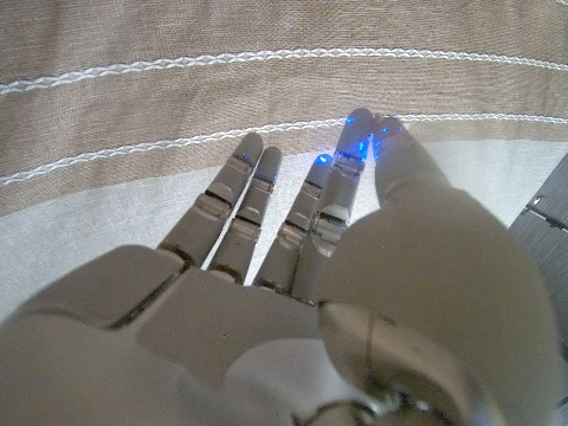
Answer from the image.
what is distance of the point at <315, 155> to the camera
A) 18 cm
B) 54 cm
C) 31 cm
B
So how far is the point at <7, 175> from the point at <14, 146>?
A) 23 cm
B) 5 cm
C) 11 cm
B
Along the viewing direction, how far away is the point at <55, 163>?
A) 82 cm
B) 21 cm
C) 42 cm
C
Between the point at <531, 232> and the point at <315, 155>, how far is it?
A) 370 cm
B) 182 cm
B
